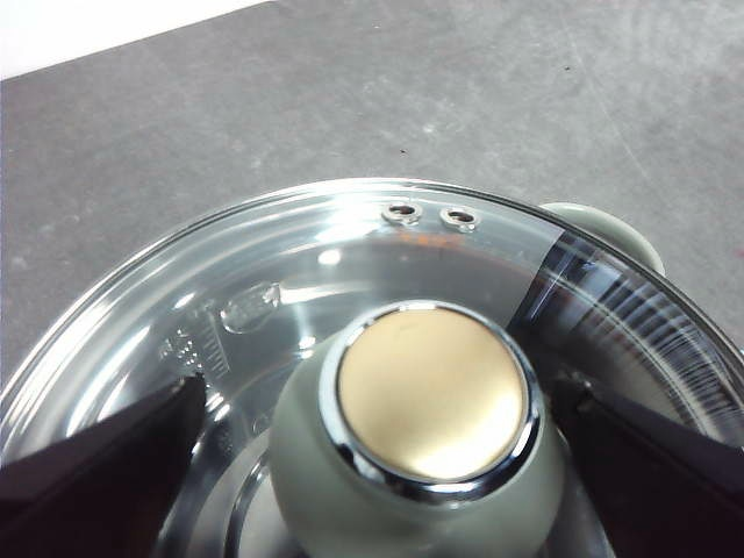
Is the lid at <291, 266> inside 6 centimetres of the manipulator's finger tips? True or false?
false
